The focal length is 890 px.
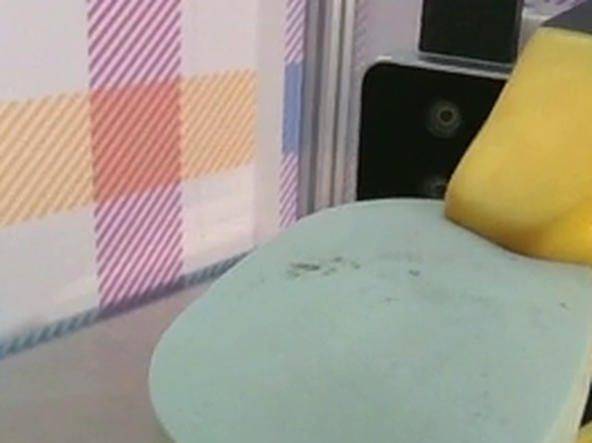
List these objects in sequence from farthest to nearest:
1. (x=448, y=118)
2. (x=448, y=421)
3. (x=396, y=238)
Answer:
1. (x=448, y=118)
2. (x=396, y=238)
3. (x=448, y=421)

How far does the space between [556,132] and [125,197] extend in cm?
64.6

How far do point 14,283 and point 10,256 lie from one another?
0.02 meters

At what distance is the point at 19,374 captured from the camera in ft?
2.03

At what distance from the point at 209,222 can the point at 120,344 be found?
0.586ft

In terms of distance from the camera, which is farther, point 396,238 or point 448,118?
point 448,118

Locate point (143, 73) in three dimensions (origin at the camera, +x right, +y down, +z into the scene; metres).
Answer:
(-0.117, -0.116, 0.712)

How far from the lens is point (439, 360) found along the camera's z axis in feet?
0.28

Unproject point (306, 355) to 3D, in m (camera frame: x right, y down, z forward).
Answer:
(0.001, 0.013, 0.086)

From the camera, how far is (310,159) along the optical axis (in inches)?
34.53

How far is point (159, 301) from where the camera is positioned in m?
0.73

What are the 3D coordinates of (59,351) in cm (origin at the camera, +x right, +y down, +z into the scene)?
(-16.2, 9.0, 64.7)

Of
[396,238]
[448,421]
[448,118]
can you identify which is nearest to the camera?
[448,421]

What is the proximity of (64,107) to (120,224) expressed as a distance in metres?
0.11

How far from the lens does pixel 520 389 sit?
0.265 feet

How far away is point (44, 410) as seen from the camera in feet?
1.89

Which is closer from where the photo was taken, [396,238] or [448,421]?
[448,421]

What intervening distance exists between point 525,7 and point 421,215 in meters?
0.11

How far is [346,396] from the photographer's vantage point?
81mm

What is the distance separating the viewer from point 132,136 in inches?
28.34

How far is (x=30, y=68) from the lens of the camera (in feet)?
2.09
